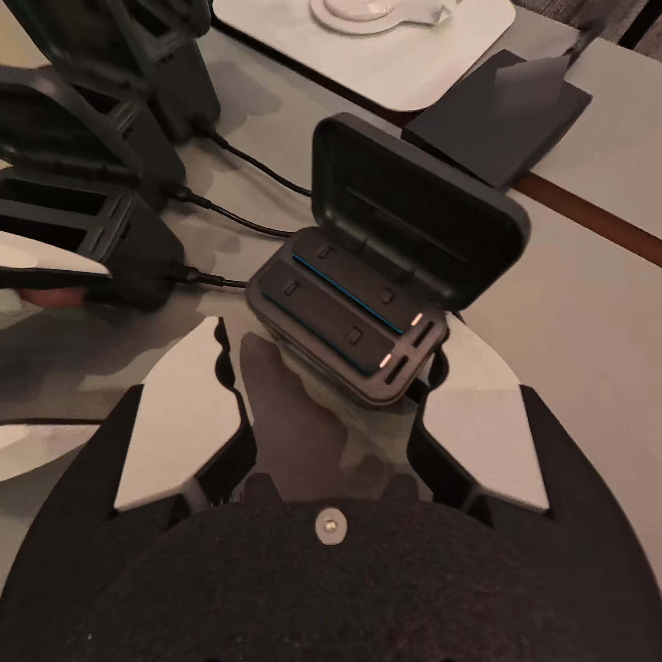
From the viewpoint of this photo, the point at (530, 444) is 6.7 cm away.
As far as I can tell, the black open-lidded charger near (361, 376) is 10.1 cm from the camera.
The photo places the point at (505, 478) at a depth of 6.0 cm.
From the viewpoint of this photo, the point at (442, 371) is 9.3 cm away.
